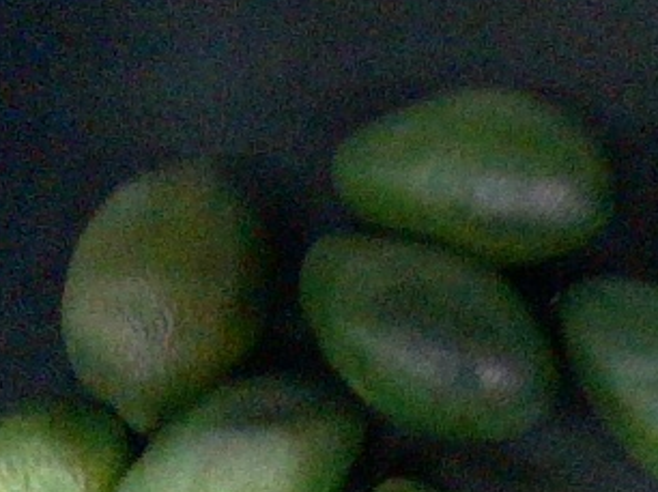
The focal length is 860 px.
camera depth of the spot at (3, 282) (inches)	13
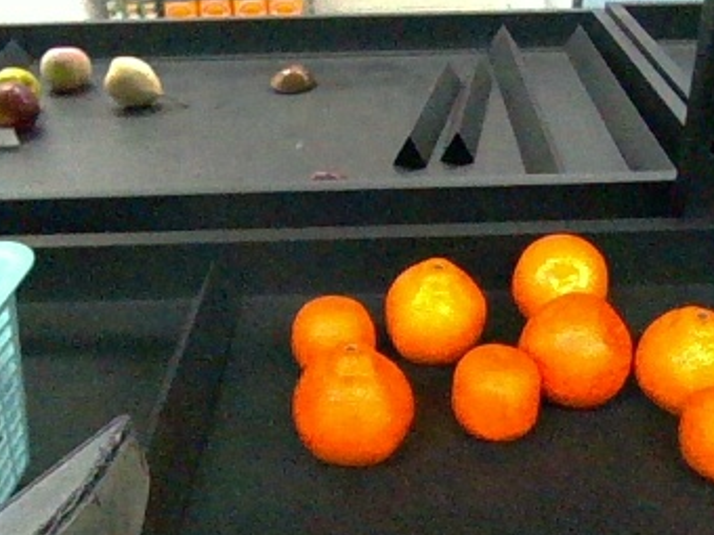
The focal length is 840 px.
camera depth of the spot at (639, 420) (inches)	28
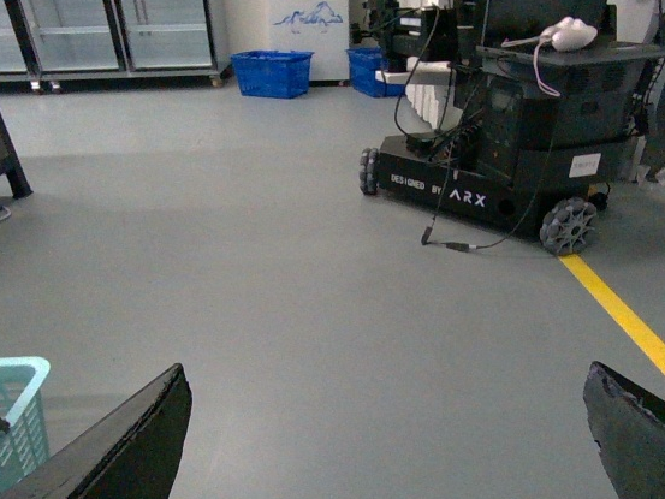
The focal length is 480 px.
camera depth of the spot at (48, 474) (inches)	3
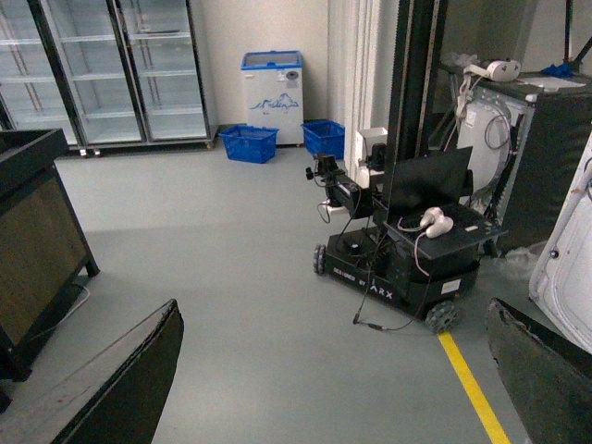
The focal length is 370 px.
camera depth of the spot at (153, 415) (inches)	3
